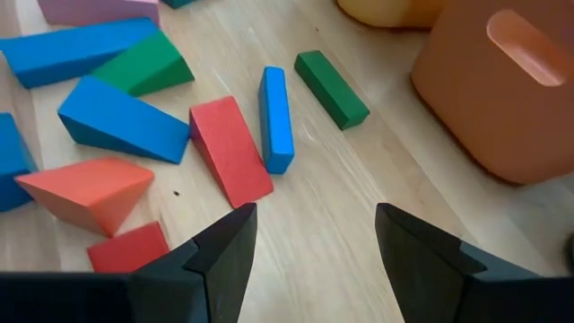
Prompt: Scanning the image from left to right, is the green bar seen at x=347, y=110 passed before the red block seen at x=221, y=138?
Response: no

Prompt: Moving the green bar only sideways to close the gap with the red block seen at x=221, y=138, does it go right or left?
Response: left

